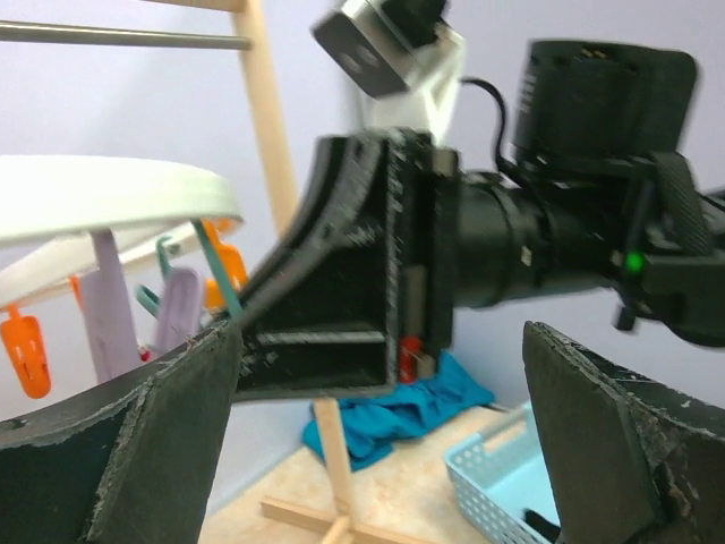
What distance is the spot at pixel (629, 214) from the camera at?
(A) 41.0 cm
(B) 22.0 cm
(B) 22.0 cm
depth from camera for the spot at pixel (112, 472)
(A) 13.3 cm
(B) 8.1 cm
(C) 5.0 cm
(D) 3.0 cm
(B) 8.1 cm
Under 6.4 cm from the camera, the spot at pixel (109, 188)?
(A) Yes
(B) No
(B) No
In this picture, how far from the camera is the spot at pixel (52, 52)?
(A) 53.0 cm
(B) 83.8 cm
(A) 53.0 cm
Distance of the spot at pixel (216, 373) from camera < 20 cm?
(A) No
(B) Yes
(B) Yes
